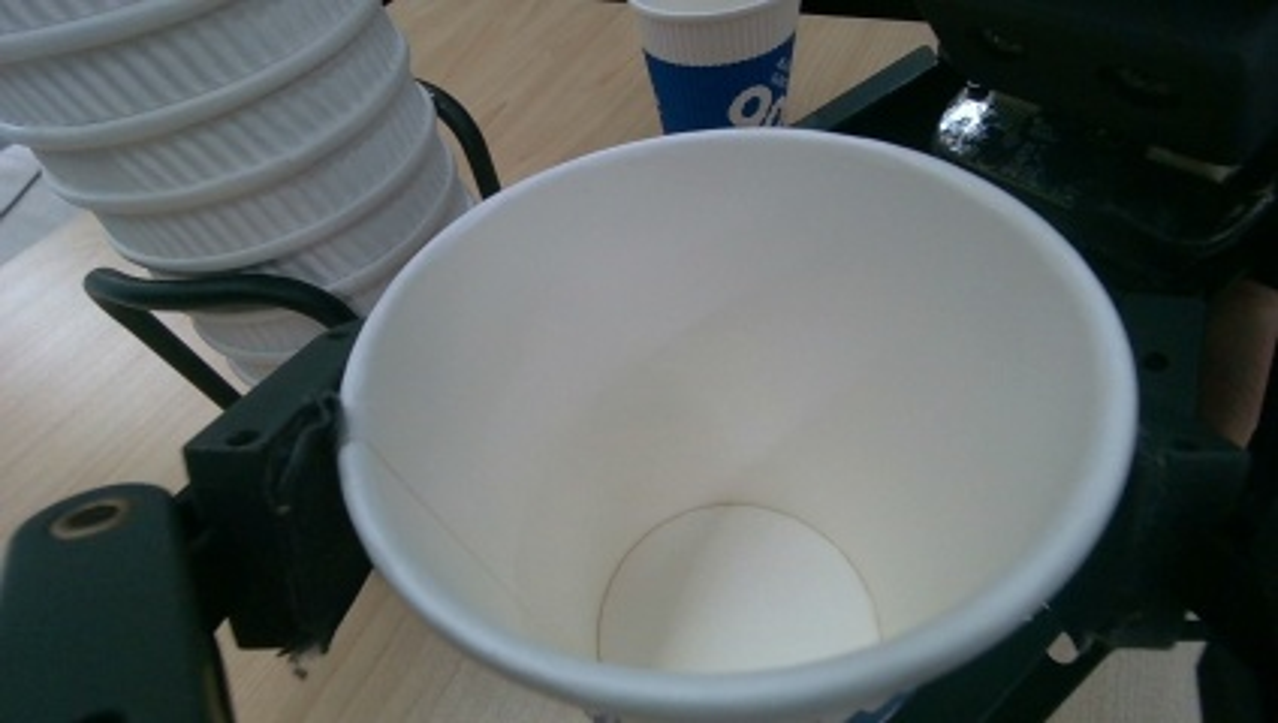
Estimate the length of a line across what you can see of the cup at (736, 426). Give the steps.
Real span ≈ 8.2 cm
Opposite edges: (342, 426), (1134, 426)
Span in pixels = 1134 - 342 = 792 px
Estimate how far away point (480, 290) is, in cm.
9.4
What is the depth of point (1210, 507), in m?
0.064
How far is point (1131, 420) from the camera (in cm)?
6.2
